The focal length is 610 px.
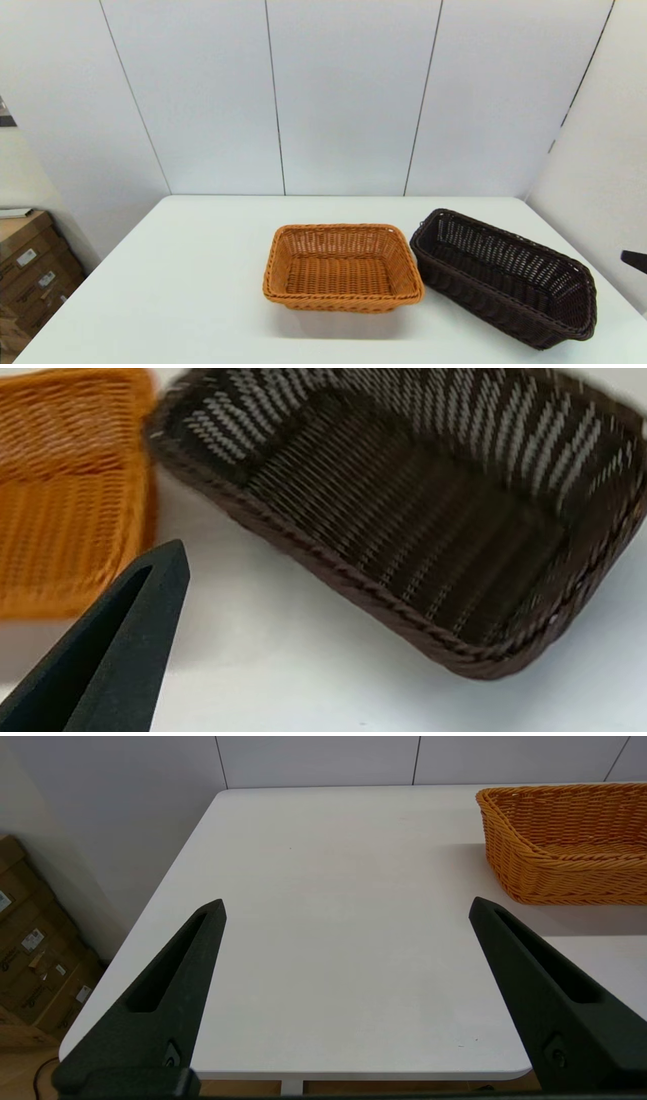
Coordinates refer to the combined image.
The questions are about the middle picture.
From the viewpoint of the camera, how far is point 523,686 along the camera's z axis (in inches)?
14.95

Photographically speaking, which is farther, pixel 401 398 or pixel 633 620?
pixel 401 398

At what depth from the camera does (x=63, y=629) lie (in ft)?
1.54

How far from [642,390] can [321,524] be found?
274 millimetres

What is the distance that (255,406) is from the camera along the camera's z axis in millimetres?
473

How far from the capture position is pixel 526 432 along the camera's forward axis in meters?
0.40

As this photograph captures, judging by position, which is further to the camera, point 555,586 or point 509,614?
point 509,614

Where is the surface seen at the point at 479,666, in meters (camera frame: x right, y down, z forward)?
(0.079, 0.060, 0.303)

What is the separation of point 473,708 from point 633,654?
0.358 feet

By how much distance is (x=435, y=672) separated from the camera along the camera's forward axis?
1.300ft

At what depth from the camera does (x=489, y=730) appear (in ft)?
1.22

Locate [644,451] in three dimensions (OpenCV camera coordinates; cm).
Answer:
(18.1, -5.5, 33.5)

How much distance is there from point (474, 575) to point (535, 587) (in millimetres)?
42

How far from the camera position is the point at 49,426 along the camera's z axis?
507 mm

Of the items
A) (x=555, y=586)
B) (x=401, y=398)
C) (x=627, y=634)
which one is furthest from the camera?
(x=401, y=398)

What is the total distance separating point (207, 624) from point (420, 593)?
15.6 cm

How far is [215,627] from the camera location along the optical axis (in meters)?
0.45
